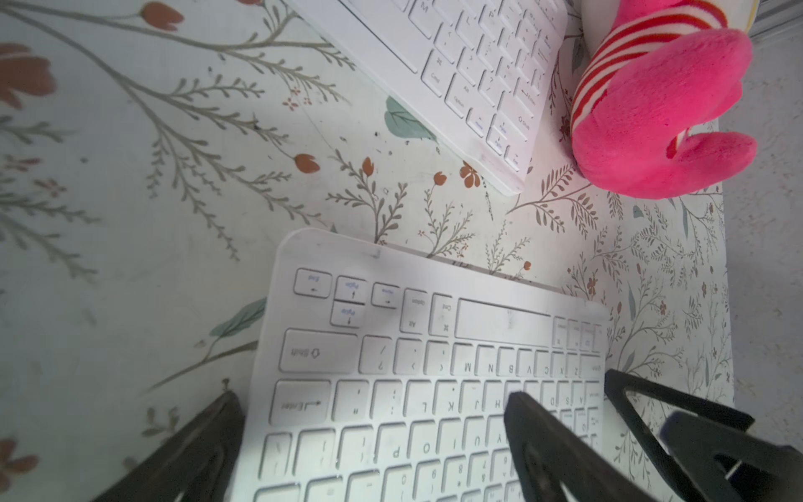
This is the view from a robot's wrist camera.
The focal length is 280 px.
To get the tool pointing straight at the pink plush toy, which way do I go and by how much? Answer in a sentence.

Correction is 14.6 cm to the right and 10.3 cm up.

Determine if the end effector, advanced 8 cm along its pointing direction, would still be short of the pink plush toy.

Yes

